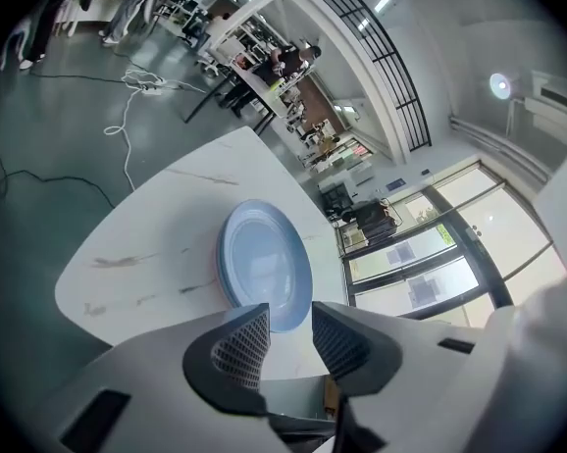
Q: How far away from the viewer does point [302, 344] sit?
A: Approx. 291 millimeters
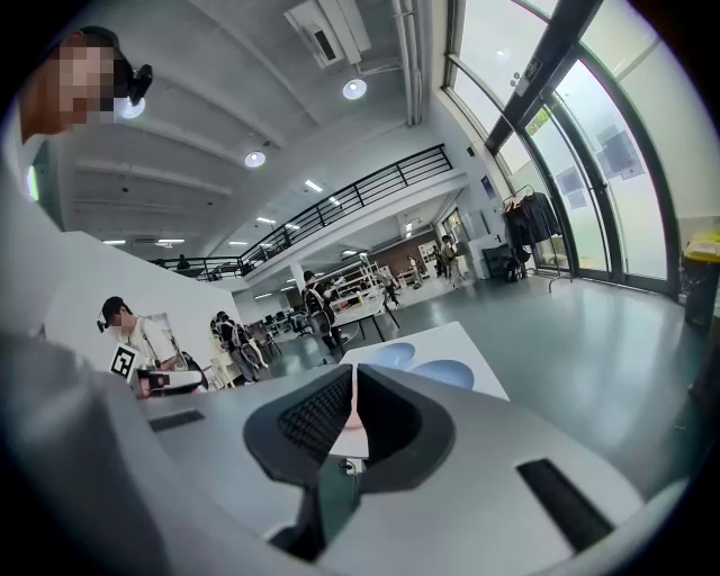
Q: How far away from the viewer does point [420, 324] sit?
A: Approx. 2955 millimeters
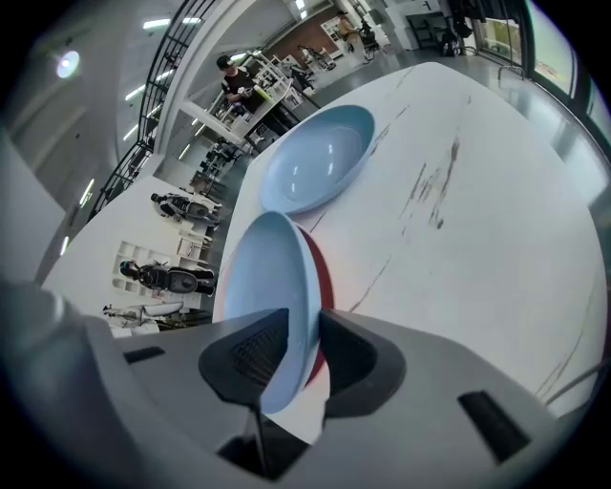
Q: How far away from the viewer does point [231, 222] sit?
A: Approx. 441 millimeters
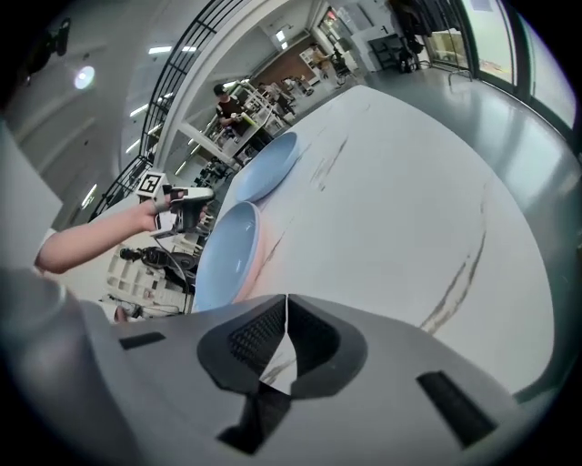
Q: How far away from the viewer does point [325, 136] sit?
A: Approx. 286 millimeters
